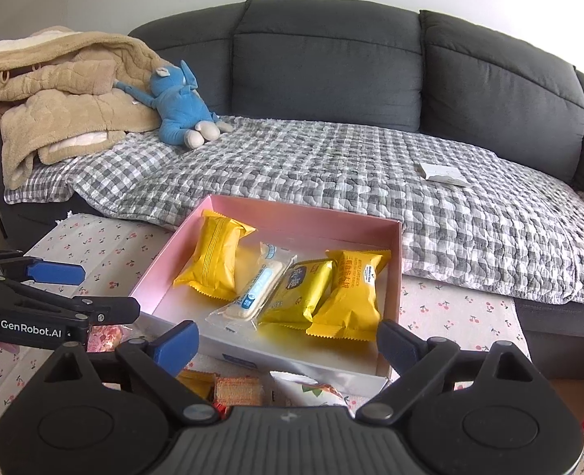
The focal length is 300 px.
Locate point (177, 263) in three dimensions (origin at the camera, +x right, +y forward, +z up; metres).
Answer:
(-0.136, 0.341, -0.030)

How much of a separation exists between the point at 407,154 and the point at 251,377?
0.522m

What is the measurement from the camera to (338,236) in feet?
1.244

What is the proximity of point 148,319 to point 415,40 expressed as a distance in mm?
952

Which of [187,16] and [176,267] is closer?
[176,267]

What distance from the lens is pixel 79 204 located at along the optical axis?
0.506 m

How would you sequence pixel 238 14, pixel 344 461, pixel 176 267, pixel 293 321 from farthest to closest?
pixel 238 14
pixel 176 267
pixel 293 321
pixel 344 461

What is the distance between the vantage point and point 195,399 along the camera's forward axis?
5.9cm

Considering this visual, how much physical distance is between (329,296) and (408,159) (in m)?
0.390

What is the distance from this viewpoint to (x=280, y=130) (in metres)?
0.701

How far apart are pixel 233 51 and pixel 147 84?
29.8 cm

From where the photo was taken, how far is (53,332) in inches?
4.02

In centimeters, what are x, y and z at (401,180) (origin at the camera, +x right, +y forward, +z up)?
(16.5, 43.3, 8.6)

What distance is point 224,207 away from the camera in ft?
1.314

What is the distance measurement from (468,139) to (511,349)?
0.824 metres

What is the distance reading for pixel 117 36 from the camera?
2.246 ft

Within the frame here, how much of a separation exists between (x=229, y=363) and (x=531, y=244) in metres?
0.427

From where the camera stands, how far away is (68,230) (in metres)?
0.446

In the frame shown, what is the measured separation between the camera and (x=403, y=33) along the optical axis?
2.328 ft

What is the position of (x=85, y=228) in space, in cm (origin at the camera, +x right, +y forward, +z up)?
(-36.7, 45.0, 2.1)

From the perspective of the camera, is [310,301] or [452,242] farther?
[452,242]

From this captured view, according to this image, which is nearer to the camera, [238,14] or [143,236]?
[143,236]

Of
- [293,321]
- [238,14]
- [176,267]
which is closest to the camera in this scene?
[293,321]
